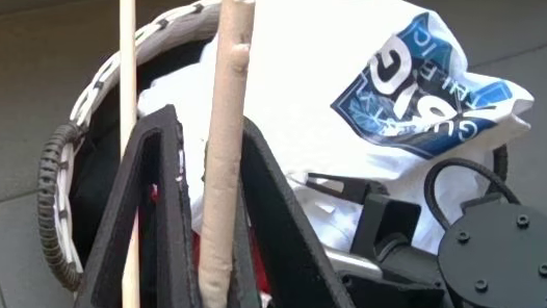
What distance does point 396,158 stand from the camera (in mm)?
561

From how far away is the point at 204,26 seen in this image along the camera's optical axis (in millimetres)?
625

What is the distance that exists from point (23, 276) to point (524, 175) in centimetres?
90.1

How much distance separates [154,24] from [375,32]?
0.186m

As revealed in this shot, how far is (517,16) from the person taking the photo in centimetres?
137.4

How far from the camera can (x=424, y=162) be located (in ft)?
1.885

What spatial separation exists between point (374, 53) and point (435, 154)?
94 mm

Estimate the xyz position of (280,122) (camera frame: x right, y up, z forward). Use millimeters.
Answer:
(2, 25, 535)

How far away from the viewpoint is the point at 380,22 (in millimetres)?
597

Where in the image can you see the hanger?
(235, 85)

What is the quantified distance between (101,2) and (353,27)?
478 mm

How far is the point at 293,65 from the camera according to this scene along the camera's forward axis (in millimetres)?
554

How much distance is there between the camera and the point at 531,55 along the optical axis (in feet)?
4.513

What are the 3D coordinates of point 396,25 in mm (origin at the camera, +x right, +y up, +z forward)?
(98, 107, 596)

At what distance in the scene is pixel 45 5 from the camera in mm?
891
